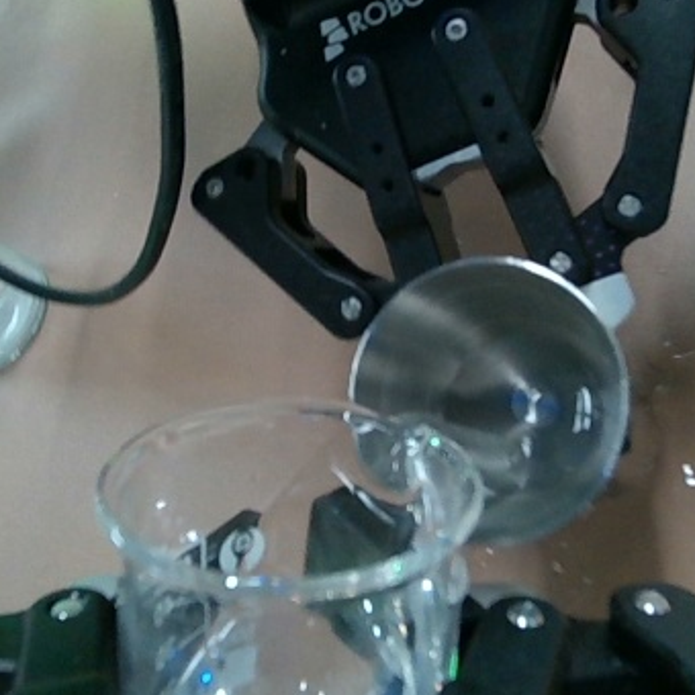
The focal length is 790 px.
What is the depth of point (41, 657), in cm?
9.5
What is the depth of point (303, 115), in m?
0.191
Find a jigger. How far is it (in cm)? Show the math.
Position in the image: (491, 375)
Opposite edges: (410, 282), (595, 495)
Span in the image = √((595 - 410)² + (495 - 282)²) = 282 px
Actual span ≈ 4.9 cm
Distance = focal length · actual span / span in the image = 790 · 4.9 / 282 = 13.7 cm
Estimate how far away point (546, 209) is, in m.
0.175
